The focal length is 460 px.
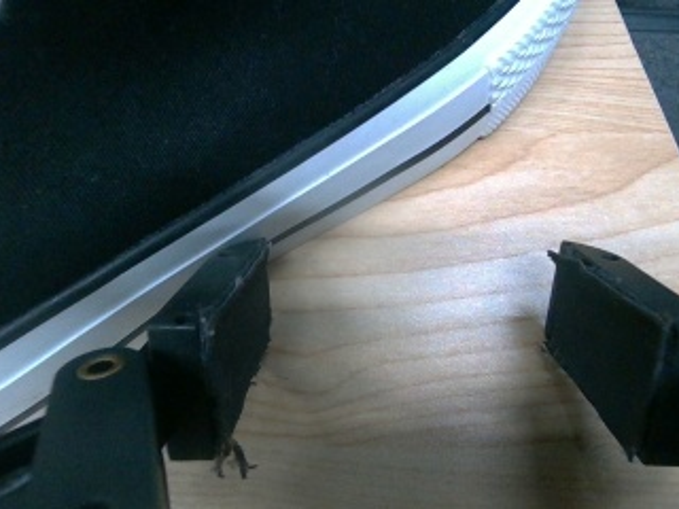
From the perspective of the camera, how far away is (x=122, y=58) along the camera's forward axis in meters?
0.070

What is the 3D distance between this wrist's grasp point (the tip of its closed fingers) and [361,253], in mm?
12

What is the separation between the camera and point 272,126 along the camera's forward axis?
0.092 meters

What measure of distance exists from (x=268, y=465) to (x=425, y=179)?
0.081m

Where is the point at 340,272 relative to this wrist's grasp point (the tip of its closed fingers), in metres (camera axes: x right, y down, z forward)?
(-0.015, -0.002, 0.002)

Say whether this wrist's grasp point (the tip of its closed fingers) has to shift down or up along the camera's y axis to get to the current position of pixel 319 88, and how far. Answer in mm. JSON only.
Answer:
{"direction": "up", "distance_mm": 40}

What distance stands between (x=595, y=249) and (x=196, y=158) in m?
0.076

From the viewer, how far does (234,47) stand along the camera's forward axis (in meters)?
0.079

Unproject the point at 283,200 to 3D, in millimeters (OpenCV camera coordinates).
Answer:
(-12, -12, 101)

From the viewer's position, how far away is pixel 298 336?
107mm

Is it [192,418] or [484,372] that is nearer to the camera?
[192,418]

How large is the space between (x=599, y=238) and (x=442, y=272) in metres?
0.043

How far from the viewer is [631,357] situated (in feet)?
0.217

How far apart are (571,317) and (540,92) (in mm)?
89

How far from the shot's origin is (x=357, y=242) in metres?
0.118

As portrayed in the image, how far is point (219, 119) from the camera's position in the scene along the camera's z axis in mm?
85

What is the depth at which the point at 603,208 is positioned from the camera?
0.119 meters

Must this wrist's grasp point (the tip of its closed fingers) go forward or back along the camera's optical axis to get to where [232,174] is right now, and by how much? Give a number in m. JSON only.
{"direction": "back", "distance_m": 0.018}

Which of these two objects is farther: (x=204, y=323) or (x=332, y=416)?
(x=332, y=416)

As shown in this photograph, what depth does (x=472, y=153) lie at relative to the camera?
13.0 centimetres

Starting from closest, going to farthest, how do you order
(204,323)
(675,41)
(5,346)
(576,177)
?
(204,323), (5,346), (576,177), (675,41)

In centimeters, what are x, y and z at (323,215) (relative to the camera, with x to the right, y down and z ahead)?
(-0.4, -1.0, 11.2)

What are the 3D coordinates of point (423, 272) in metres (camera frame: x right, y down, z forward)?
(0.021, 0.004, 0.113)

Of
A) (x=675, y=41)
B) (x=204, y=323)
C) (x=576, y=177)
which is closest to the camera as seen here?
(x=204, y=323)

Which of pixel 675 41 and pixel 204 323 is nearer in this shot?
pixel 204 323

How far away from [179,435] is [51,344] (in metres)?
0.038

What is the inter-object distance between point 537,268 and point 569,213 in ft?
0.065
